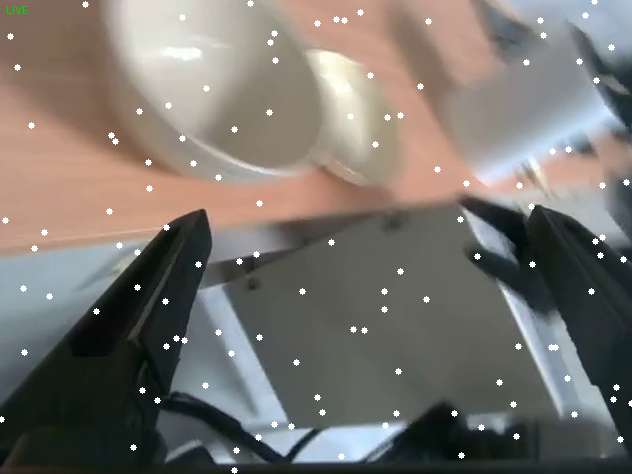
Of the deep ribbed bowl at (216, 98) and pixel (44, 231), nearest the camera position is pixel (44, 231).
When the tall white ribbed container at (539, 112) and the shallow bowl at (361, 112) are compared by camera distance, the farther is the tall white ribbed container.
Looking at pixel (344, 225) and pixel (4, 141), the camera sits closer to pixel (4, 141).
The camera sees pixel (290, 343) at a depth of 96.3 centimetres.
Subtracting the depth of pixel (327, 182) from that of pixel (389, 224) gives 34.4 centimetres.
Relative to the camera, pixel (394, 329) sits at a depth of 76.5 centimetres.
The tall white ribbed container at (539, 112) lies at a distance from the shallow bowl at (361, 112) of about 25.8 centimetres.
